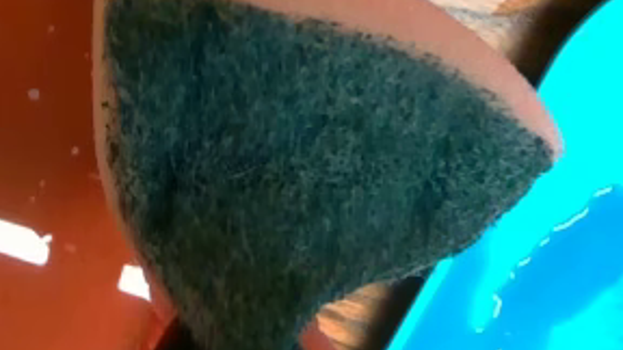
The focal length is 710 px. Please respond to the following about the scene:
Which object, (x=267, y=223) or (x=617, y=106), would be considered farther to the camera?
(x=617, y=106)

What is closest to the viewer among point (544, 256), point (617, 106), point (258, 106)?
point (258, 106)

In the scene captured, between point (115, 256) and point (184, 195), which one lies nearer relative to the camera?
point (184, 195)

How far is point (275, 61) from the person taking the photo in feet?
0.251

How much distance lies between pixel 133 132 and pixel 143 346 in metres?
0.181

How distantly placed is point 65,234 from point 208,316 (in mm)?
155

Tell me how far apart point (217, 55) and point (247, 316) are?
0.095 ft

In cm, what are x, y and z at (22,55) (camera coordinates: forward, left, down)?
(19.0, 8.2, -3.4)

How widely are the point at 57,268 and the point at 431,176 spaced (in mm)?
176

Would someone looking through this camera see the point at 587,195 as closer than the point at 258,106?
No

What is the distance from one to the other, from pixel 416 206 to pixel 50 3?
0.463 feet

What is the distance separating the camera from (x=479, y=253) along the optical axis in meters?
0.240

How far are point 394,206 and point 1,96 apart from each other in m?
0.153

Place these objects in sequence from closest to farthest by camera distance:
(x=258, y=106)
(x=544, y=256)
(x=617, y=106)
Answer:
(x=258, y=106), (x=617, y=106), (x=544, y=256)

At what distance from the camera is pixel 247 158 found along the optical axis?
0.252ft

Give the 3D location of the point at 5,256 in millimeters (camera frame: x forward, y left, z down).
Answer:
(221, 99, 27)

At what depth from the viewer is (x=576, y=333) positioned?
259mm

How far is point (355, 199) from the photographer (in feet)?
0.262

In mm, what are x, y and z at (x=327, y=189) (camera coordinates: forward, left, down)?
(79, -2, 1)

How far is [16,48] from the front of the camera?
18.9cm

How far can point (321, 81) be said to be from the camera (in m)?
0.077

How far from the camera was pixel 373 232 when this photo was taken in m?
0.081

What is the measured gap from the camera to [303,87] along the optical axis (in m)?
0.077
